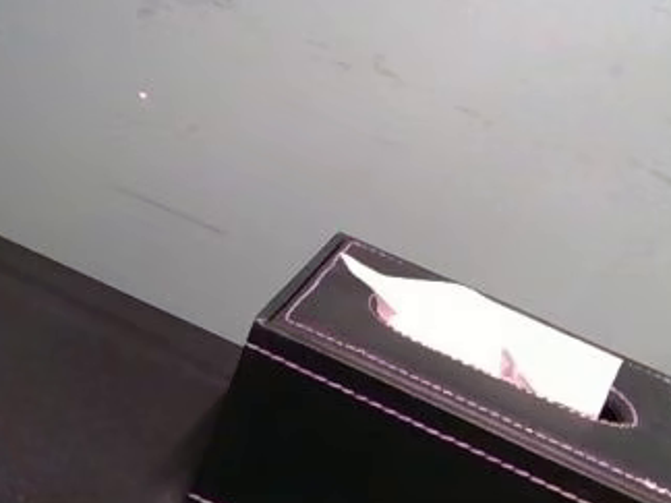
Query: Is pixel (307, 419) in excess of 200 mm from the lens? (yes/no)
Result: yes
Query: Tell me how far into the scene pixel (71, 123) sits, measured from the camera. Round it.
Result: approximately 73 cm
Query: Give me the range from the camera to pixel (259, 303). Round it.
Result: approximately 74 cm
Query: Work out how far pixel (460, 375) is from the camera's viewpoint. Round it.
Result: approximately 31 cm
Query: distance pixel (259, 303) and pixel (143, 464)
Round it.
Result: approximately 40 cm
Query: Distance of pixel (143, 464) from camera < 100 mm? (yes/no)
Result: no
